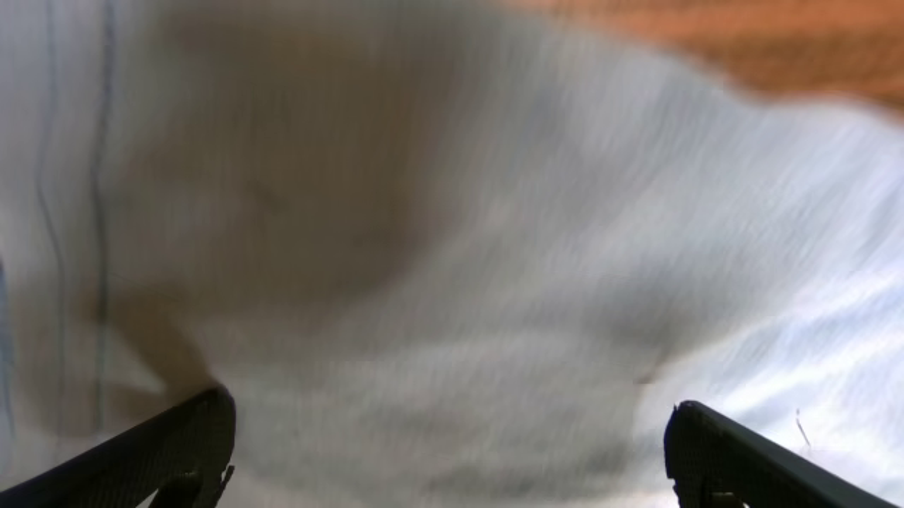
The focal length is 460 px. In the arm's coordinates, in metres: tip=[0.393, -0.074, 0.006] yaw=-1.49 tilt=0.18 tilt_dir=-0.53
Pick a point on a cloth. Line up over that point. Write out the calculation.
Cloth: pixel (425, 216)
Going straight down, the gripper lands at: (445, 395)
Offset right in the picture ~ -0.004 m
Offset up in the picture ~ 0.041 m
Picture right, in the arm's axes = (cos(yaw), sin(yaw)) = (cos(-1.49), sin(-1.49)) = (0.081, -0.997)
Picture up, in the arm's axes = (-sin(yaw), cos(yaw)) = (0.997, 0.081)
Move = offset right * picture right + offset up * picture up = -0.004 * (0.081, -0.997) + 0.041 * (0.997, 0.081) = (0.041, 0.007) m
Goal = tip + move = (0.393, -0.074) + (0.041, 0.007) = (0.434, -0.067) m
Length of the move = sqrt(0.041**2 + 0.007**2) = 0.042 m
Lined up before the move (within 0.02 m)? 0.042 >= 0.02, so no
